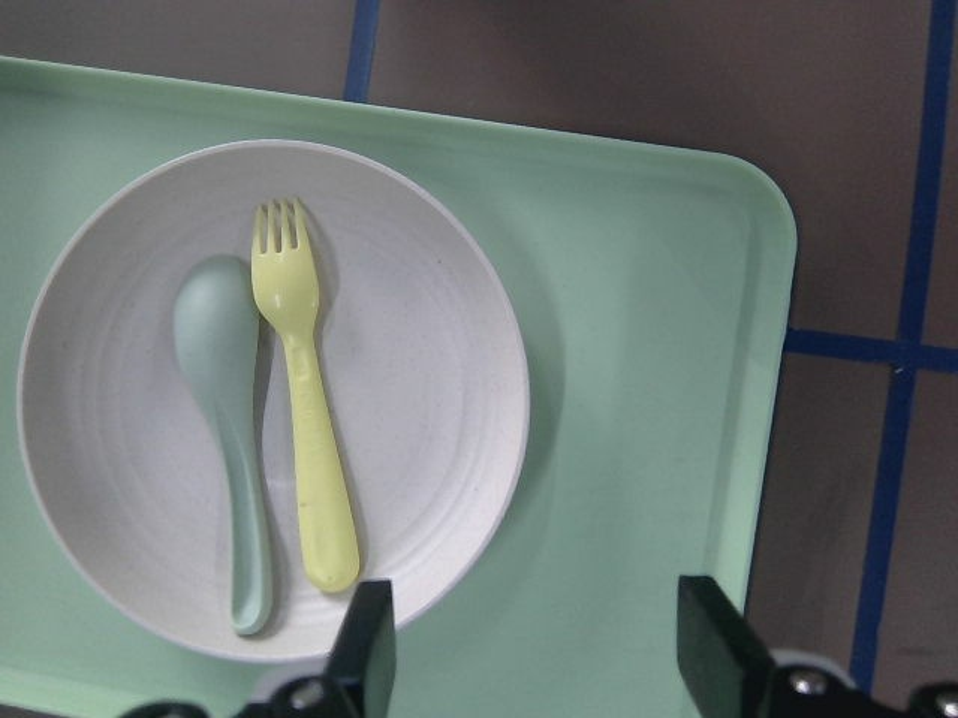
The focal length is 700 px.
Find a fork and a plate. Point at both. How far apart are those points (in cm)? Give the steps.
Fork: pixel (285, 269), depth: about 25.1 cm
Plate: pixel (424, 358), depth: about 26.4 cm
Gap in the image plane: about 5.9 cm
Depth gap = 26.4 - 25.1 = 1.3 cm
Distance = sqrt(gap in the image plane^2 + depth gap^2) = sqrt(5.9^2 + 1.3^2) = 6.0 cm
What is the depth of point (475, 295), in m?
0.26
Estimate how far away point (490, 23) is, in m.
0.27
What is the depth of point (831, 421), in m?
0.27
